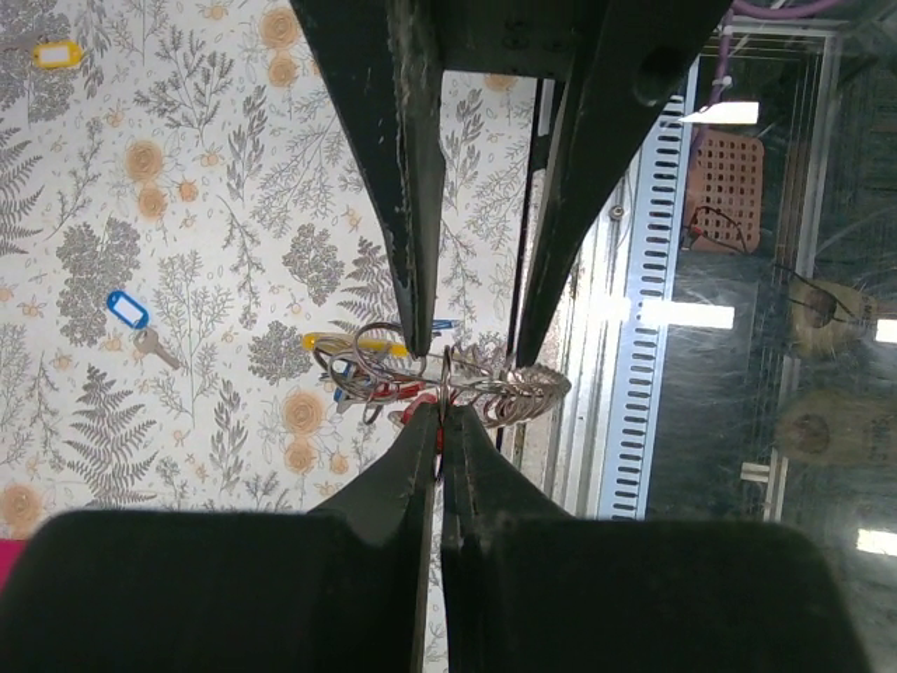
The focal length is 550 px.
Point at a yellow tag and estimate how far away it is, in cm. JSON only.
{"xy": [53, 55], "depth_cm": 53.0}
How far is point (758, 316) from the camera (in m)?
0.459
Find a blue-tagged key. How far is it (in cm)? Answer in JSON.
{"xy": [126, 309], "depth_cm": 52.4}
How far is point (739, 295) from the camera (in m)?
0.460
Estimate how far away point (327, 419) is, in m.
0.504
